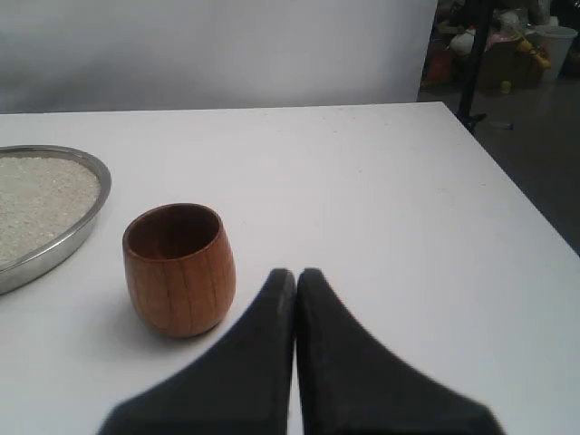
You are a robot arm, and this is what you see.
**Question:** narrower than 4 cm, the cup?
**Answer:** no

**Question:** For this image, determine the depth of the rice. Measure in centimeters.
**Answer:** As far as I can tell, the rice is 44.4 cm from the camera.

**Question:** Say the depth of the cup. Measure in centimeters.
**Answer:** The depth of the cup is 28.2 cm.

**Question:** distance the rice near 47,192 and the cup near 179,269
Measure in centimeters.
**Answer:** Measured point to point, the rice near 47,192 and the cup near 179,269 are 24.1 cm apart.

